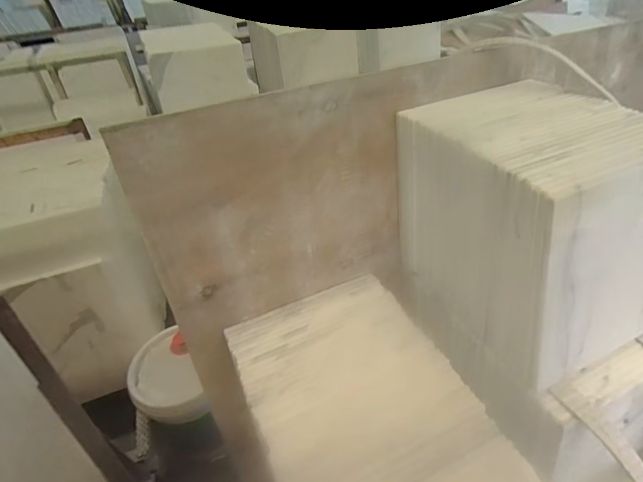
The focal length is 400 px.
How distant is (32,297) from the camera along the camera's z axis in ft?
3.443

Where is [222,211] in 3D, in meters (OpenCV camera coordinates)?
(-0.156, -0.046, 0.623)

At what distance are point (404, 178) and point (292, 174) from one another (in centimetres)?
20.6

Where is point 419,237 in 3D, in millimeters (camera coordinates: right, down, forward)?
(180, -7, 724)

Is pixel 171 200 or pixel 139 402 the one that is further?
pixel 139 402

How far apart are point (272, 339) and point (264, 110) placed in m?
0.378

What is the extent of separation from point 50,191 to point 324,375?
40.70 inches

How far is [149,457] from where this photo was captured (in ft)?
3.861

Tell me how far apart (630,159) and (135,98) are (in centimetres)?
243.6

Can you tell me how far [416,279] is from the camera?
0.781 meters

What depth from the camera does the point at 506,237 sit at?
0.537 m

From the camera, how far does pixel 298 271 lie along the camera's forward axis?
2.404 ft

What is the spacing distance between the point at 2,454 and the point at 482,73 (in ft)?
2.987

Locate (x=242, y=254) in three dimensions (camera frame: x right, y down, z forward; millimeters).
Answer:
(-133, 22, 664)

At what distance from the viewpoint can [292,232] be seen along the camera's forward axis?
692mm

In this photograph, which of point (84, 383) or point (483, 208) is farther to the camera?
point (84, 383)

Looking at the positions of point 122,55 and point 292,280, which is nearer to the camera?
point 292,280

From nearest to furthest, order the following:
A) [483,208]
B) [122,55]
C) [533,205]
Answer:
1. [533,205]
2. [483,208]
3. [122,55]

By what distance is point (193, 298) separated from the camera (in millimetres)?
662

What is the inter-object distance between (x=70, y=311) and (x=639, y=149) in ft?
4.342

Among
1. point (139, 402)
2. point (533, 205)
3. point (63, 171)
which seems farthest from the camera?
point (63, 171)

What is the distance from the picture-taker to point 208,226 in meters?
0.622

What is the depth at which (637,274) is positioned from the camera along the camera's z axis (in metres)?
0.564
